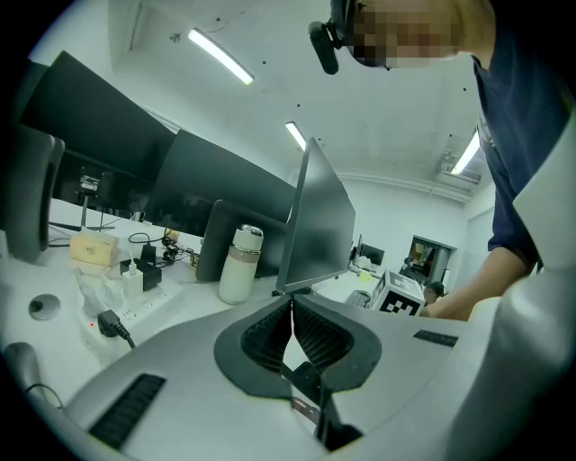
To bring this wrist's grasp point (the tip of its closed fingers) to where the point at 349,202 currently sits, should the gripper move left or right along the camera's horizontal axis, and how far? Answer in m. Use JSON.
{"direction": "right", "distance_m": 0.258}

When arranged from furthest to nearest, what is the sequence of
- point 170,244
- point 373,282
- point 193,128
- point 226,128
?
point 226,128 > point 193,128 > point 373,282 > point 170,244

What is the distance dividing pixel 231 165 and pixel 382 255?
3.382m

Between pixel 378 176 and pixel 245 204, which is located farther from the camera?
pixel 378 176

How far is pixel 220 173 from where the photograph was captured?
475mm

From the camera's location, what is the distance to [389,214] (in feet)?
9.451

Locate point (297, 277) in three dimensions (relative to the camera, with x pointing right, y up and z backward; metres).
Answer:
(0.017, -0.094, -0.255)

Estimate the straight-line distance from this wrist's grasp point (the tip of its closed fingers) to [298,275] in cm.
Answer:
15.3

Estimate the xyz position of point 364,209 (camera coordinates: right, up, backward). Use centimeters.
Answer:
(196.4, 52.3, -321.0)

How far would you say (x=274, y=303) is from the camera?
0.091 meters

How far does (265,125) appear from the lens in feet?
9.608

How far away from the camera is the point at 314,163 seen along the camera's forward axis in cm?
27.4

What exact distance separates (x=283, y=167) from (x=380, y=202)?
3.015 meters

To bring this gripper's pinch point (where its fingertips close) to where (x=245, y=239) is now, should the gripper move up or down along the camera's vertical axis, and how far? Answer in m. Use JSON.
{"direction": "up", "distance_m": 0.029}

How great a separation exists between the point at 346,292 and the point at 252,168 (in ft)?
2.604

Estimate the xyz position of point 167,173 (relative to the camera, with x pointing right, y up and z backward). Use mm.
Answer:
(-429, 200, -368)

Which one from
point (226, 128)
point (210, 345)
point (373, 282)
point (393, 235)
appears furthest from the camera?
point (393, 235)

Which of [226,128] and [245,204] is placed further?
[226,128]

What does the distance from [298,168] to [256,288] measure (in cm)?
453.8

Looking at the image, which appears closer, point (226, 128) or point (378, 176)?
point (226, 128)

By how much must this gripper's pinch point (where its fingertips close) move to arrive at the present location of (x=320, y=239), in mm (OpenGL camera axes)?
(71, 28, -216)

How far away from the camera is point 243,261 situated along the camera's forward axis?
1.023ft

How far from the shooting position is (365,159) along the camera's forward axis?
10.200ft

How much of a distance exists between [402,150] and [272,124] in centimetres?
315.1

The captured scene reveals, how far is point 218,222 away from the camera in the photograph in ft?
1.105

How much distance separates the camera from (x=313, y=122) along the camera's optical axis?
254.1 cm

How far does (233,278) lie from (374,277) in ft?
5.421
